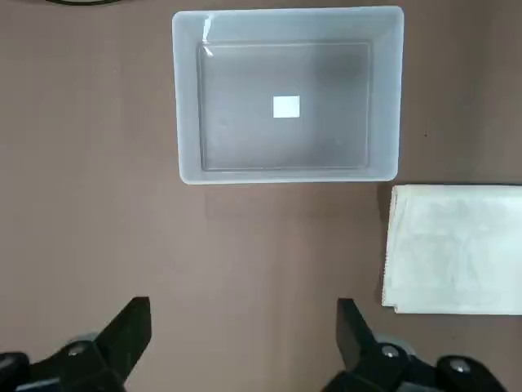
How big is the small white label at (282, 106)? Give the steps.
Physical size ≈ 4.6 cm
Endpoints: (273, 107), (299, 106)
Apparent size = √((299 − 273)² + (107 − 106)²) = 26 px
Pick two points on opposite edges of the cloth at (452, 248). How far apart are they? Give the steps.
Physical size ≈ 23.9 cm
Endpoints: (452, 185), (452, 313)
Apparent size = 313 − 185 = 128 px
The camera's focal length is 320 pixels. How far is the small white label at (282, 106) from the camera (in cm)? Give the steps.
Distance = focal length × physical size ÷ apparent size = 320 × 4.6 ÷ 26 = 56.6 cm
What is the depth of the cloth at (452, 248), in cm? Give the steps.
Distance = focal length × physical size ÷ apparent size = 320 × 23.9 ÷ 128 = 59.8 cm
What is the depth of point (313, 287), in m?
0.597
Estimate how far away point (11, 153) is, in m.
0.569
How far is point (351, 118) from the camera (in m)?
0.555
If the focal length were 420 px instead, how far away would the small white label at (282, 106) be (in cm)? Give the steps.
Distance = focal length × physical size ÷ apparent size = 420 × 4.6 ÷ 26 = 74.3 cm
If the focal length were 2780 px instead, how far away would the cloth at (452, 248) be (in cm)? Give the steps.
Distance = focal length × physical size ÷ apparent size = 2780 × 23.9 ÷ 128 = 519.1 cm
